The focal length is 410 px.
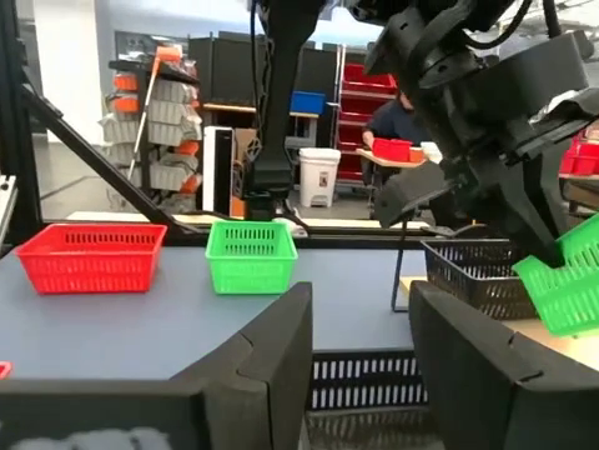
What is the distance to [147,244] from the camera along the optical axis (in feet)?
1.87

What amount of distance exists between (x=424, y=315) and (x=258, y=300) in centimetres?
41.9

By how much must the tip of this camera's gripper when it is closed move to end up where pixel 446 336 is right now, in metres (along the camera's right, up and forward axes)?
(0.013, -0.003, -0.030)

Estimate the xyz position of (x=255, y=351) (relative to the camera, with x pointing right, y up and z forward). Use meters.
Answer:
(-0.007, -0.021, 0.066)

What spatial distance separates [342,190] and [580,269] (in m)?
3.75

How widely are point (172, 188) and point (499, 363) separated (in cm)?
270.7

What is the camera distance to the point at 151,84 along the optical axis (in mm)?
2316

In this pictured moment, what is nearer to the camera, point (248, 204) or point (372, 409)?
point (372, 409)

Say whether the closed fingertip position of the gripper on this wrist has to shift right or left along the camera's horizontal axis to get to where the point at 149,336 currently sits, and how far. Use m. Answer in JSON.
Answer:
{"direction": "left", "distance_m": 0.166}

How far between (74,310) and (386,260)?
17.06 inches

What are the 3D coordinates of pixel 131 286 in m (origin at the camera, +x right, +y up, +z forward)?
(-0.198, -0.073, 0.489)

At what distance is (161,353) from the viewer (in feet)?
1.27

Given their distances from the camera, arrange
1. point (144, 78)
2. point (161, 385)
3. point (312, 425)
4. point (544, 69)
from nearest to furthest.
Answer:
point (161, 385) → point (544, 69) → point (312, 425) → point (144, 78)

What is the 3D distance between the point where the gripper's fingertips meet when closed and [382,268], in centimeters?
51.8

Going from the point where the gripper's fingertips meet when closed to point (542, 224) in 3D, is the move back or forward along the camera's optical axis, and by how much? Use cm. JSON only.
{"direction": "forward", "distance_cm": 13.8}

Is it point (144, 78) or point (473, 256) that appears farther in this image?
point (144, 78)

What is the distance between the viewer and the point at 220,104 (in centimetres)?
380.4

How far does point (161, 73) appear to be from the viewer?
2.44 metres

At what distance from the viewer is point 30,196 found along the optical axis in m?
0.61

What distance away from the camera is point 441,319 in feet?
0.27

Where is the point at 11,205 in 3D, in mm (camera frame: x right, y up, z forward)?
(-400, 27, 581)

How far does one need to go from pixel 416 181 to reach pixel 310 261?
15.36 inches

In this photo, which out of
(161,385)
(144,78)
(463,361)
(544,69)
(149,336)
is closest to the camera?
(161,385)

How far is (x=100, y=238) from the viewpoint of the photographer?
56.4 centimetres

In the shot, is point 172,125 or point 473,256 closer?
point 473,256

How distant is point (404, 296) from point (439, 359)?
45.9 centimetres

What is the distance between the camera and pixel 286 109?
23.76 inches
